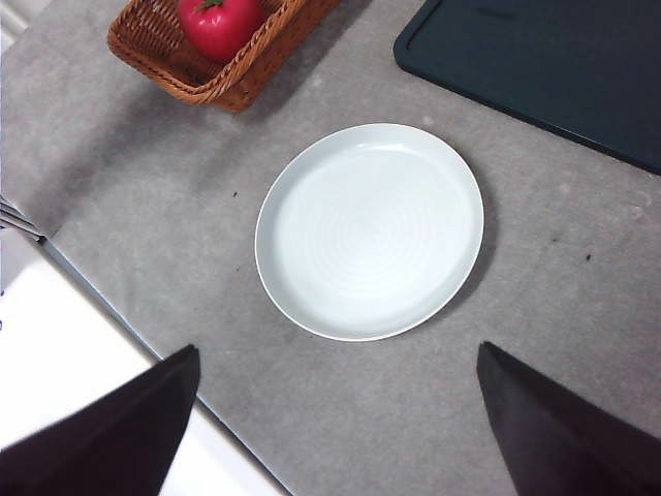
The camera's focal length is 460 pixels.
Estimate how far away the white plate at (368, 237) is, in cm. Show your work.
Actual size ≈ 18.4 cm
Edges: (256, 232), (481, 232)
Size in pixels = 481 - 256 = 225 px
Distance from the camera = focal length × actual size / size in pixels = 460 × 18.4 / 225 = 37.6 cm
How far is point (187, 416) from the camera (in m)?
0.115
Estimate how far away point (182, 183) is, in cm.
46.9
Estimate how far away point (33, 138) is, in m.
0.571
